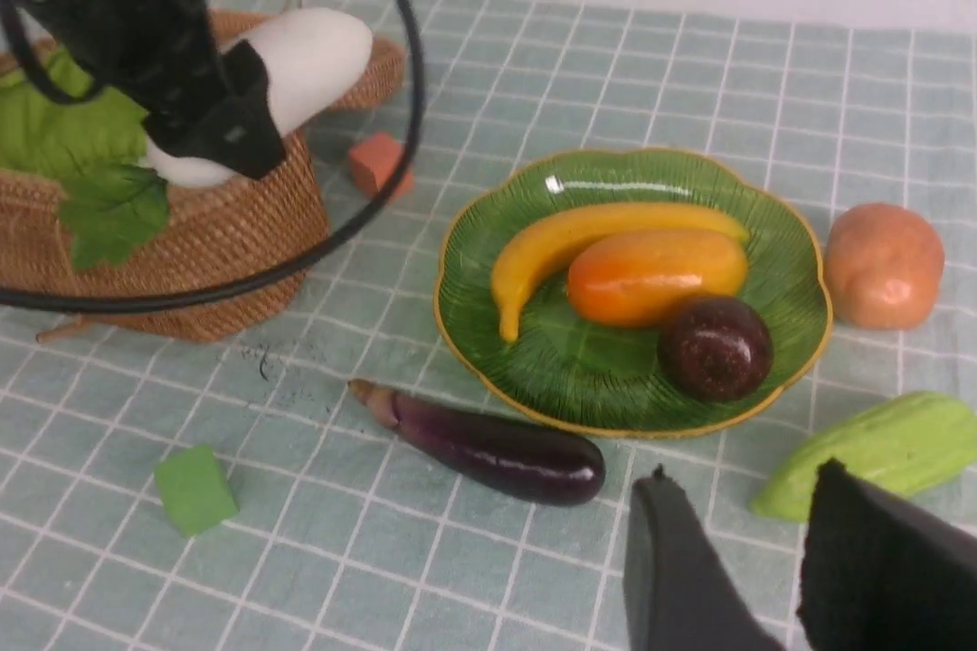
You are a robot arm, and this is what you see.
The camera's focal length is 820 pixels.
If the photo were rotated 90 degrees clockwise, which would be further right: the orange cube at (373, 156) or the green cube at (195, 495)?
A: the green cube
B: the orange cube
B
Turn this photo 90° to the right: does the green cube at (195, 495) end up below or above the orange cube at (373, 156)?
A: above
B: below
A
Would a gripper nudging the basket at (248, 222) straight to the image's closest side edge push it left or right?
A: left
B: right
A
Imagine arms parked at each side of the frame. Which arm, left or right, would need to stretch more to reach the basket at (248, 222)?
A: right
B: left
A
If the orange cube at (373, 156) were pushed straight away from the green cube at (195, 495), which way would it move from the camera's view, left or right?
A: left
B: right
B
